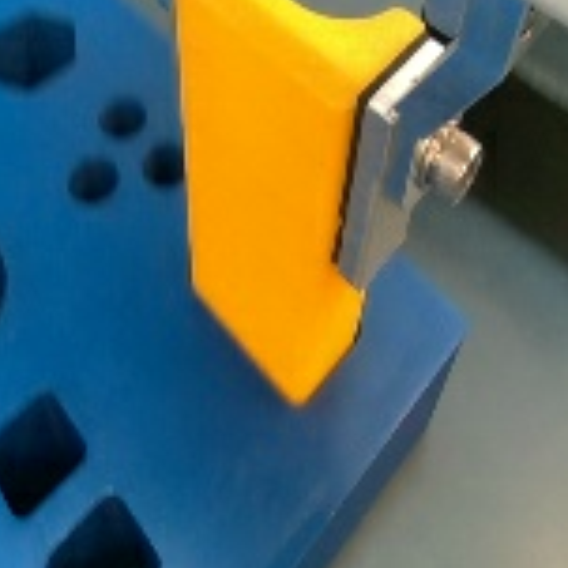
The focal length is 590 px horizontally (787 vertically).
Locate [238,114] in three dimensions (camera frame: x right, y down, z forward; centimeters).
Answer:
(-1.0, -2.8, 12.8)

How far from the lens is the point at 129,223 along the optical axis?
199 mm

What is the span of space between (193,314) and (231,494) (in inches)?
1.82

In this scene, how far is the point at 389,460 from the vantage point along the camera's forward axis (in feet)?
0.62

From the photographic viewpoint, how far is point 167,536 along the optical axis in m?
0.15

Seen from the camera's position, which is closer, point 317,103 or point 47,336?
point 317,103

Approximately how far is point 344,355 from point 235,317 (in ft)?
0.11

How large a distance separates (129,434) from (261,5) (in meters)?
0.10

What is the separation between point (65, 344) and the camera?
0.576ft

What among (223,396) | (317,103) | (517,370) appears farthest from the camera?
(517,370)

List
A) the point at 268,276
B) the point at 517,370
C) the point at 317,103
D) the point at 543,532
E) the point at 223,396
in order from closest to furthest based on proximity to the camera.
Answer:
the point at 317,103, the point at 268,276, the point at 223,396, the point at 543,532, the point at 517,370

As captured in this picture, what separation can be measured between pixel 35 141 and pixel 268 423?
12.2cm

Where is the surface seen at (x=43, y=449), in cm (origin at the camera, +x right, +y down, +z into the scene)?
(-7.6, 3.9, 18.1)

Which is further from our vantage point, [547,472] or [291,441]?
[547,472]

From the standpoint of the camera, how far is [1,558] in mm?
144

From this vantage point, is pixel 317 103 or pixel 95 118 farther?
pixel 95 118

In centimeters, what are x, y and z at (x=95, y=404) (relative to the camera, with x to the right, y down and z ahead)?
(-5.4, 2.6, 16.7)

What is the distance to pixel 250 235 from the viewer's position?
5.75 inches

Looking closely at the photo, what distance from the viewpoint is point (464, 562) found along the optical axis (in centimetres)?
20.4

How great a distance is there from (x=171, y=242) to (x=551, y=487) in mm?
152

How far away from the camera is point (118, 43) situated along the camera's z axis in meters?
0.24

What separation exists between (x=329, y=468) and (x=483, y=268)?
13.3 cm

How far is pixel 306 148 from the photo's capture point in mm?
118
